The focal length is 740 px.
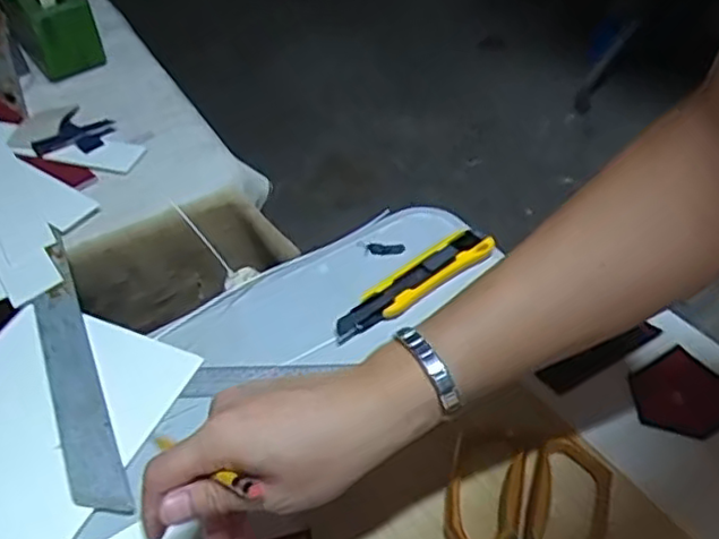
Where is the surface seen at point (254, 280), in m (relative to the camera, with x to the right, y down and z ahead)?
(-0.094, 0.010, 0.653)

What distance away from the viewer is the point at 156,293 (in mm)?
757

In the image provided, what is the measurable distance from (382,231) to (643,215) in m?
0.34

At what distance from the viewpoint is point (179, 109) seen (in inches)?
32.85

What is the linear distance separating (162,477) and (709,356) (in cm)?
40.8

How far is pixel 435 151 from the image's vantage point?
1955 millimetres

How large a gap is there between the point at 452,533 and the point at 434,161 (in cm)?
153.3

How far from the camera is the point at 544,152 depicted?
6.677ft

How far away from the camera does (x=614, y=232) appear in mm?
373

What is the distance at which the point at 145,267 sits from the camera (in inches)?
29.10

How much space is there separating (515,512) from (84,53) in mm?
776

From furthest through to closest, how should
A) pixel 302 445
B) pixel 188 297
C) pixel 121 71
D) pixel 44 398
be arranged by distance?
pixel 121 71 > pixel 188 297 > pixel 44 398 > pixel 302 445

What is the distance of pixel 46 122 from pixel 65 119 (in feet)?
0.08

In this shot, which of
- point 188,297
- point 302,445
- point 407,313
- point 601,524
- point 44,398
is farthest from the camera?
point 188,297

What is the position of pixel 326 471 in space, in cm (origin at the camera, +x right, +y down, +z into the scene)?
(-1.6, 9.8, 35.9)

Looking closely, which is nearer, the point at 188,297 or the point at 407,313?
the point at 407,313

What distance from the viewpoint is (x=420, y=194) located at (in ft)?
6.16

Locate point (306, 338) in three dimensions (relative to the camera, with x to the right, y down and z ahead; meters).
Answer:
(-0.044, 0.057, 0.609)

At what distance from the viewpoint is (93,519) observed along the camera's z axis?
1.622 feet

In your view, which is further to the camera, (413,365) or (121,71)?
(121,71)

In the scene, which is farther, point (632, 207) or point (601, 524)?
point (601, 524)

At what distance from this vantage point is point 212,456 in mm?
357

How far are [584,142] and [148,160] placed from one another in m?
1.61
